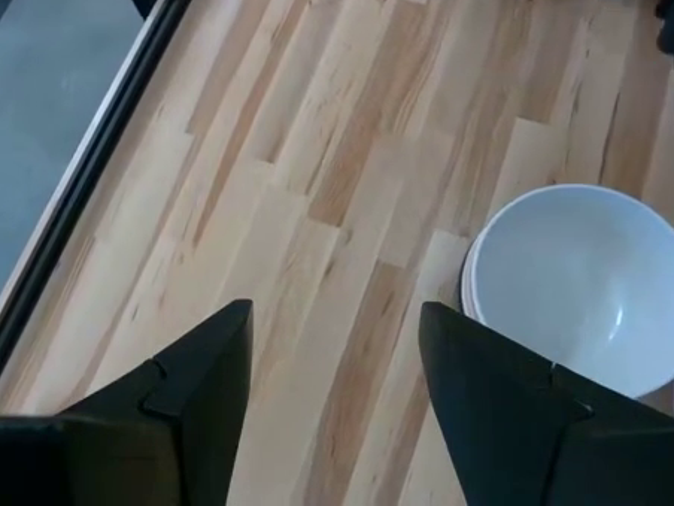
Query: Looking at the image, does the white bowl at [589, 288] sit to the right of the end effector?
Result: Yes
Query: In the direction the gripper is pointing, how far off is the white bowl? Tell me briefly.
Result: That'd be 0.261 m.
